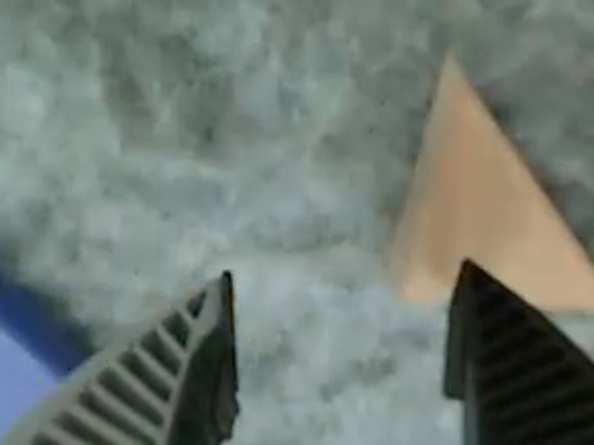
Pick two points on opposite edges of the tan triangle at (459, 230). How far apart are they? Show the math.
Actual size ≈ 2.5 cm
Opposite edges: (393, 276), (533, 180)
Size in pixels = √((533 − 393)² + (276 − 180)²) = 170 px
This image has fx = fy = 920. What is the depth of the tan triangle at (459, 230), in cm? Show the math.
Distance from the camera = focal length × actual size / size in pixels = 920 × 2.5 / 170 = 13.5 cm
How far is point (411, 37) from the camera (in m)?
0.12
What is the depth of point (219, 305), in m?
0.12
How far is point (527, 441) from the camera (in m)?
0.09
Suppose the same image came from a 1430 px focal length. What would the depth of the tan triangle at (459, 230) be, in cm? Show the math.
Distance from the camera = focal length × actual size / size in pixels = 1430 × 2.5 / 170 = 21.0 cm
